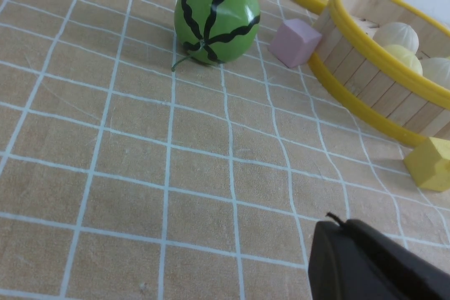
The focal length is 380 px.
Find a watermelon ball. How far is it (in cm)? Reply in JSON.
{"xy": [218, 28], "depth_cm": 30.2}
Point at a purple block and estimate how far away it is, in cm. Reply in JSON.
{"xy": [294, 43], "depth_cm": 39.1}
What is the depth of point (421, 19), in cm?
51.0
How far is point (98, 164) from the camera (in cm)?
23.1
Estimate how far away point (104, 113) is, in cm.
26.2
